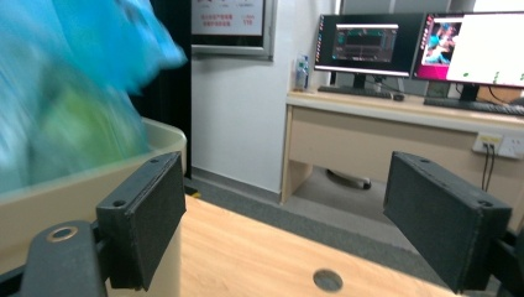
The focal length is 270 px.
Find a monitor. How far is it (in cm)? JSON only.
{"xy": [366, 42], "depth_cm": 163.8}
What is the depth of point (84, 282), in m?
0.046
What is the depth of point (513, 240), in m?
0.063
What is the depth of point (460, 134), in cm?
119.9
